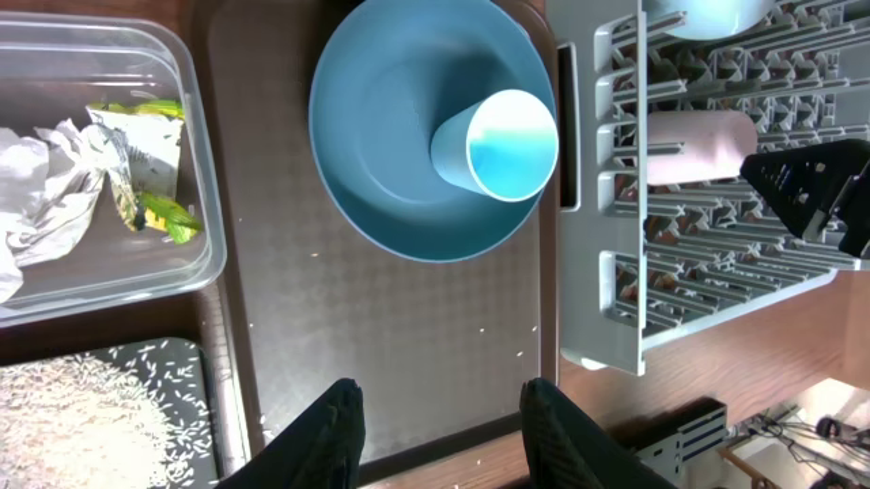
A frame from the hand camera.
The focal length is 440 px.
- Viewing the camera frame correctly, on which side of the gripper is the light-blue cup, right or left?
= right
- A stop to keep the light-blue cup from being dragged toward the gripper should go on which side of the light-blue cup, right or left, in the camera's view?
= left
